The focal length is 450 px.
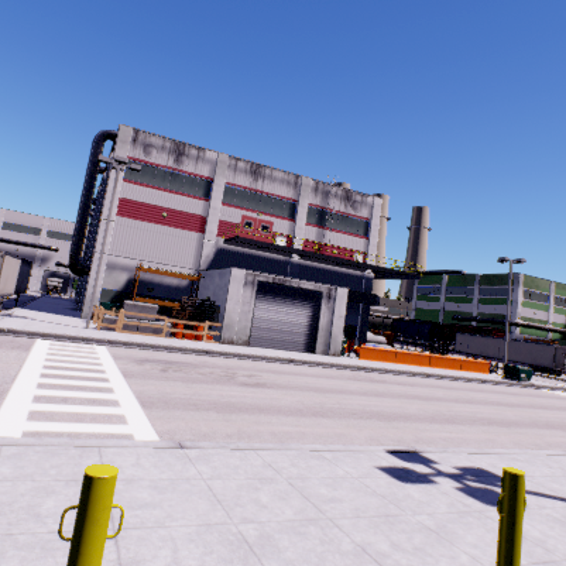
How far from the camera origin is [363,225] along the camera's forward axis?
43.6m

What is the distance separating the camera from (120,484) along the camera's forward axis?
5785mm

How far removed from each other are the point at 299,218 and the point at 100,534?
1498 inches

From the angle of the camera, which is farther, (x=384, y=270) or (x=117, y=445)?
(x=384, y=270)

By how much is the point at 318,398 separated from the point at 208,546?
37.4ft

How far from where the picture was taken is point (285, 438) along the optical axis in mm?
10196

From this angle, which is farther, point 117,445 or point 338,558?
point 117,445

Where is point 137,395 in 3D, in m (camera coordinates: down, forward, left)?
(2.92, 12.00, 3.85)

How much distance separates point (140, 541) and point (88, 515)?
1.98 m

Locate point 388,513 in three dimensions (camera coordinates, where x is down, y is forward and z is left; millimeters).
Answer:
(3011, 6305, -1379)

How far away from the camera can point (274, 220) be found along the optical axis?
39296 mm

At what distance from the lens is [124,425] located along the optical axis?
9.22 metres

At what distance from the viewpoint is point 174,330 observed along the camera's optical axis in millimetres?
27388

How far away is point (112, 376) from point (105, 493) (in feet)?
39.6

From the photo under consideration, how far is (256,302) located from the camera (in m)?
30.3

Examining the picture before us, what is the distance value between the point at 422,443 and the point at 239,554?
8123 mm

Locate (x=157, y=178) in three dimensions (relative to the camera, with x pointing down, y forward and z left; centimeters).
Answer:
(-838, 3497, 1006)

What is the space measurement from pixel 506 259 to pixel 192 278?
26.8 metres

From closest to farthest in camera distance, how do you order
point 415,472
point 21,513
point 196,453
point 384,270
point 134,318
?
point 21,513 < point 196,453 < point 415,472 < point 134,318 < point 384,270

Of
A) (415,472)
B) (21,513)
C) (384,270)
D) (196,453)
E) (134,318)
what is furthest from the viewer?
(384,270)

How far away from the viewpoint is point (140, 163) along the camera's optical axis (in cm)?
3430

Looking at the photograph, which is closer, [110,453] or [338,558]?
[338,558]

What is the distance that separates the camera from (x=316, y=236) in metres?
41.1
